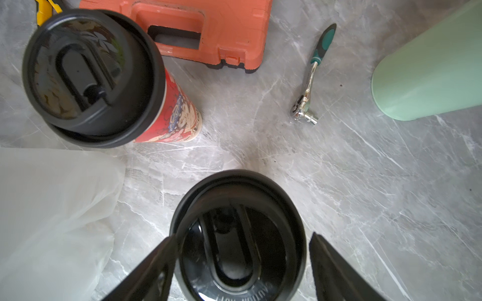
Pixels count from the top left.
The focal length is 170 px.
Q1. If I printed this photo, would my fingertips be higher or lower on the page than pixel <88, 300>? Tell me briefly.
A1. The fingertips are higher in the photo.

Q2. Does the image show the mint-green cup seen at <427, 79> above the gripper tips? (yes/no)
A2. Yes.

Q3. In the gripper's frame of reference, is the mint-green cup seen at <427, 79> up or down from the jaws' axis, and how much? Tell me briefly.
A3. Estimate: 6.8 centimeters up.

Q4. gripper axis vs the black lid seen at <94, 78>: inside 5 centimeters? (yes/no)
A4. No.

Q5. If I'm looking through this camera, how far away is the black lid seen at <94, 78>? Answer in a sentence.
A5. The depth is 10.1 centimeters.

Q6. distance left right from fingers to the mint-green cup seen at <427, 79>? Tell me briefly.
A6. About 21.8 centimeters right, I think.

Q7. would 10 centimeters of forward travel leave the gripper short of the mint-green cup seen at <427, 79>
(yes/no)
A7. Yes.

